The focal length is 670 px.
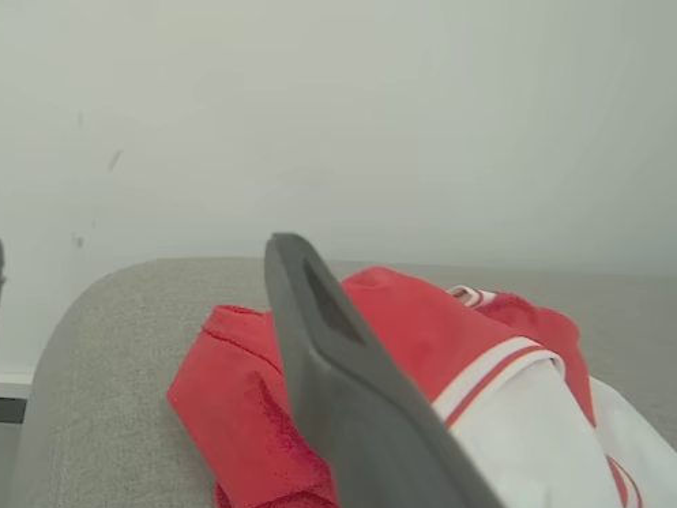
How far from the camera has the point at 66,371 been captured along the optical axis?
38.8 cm

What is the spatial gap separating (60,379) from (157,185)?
0.777ft

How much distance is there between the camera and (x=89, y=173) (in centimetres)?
55.7

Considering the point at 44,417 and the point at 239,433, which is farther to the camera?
the point at 44,417

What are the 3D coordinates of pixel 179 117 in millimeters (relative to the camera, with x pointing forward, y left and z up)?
(548, 132, 116)

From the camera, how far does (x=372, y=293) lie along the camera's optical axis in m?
0.321

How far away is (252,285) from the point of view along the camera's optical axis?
45.5 centimetres

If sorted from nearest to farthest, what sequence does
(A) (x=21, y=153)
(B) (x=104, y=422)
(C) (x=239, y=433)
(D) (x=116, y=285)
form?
(C) (x=239, y=433)
(B) (x=104, y=422)
(D) (x=116, y=285)
(A) (x=21, y=153)

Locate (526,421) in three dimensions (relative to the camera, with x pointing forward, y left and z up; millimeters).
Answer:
(276, -68, -63)

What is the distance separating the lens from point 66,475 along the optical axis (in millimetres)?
320

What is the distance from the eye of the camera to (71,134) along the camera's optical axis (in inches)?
21.03

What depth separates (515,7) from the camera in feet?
1.830

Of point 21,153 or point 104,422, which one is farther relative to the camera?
point 21,153

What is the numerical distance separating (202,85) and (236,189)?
0.102m

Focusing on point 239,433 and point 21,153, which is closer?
point 239,433

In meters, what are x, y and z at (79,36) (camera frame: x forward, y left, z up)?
(0.494, 0.202, 0.175)

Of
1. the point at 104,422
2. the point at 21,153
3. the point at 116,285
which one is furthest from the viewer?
the point at 21,153

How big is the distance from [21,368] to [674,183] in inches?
25.42

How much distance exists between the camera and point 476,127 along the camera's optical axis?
23.90 inches

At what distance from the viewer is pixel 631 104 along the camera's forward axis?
62.0 centimetres

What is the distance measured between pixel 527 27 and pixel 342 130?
0.522ft

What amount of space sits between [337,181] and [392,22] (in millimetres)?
141

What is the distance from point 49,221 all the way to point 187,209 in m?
0.129
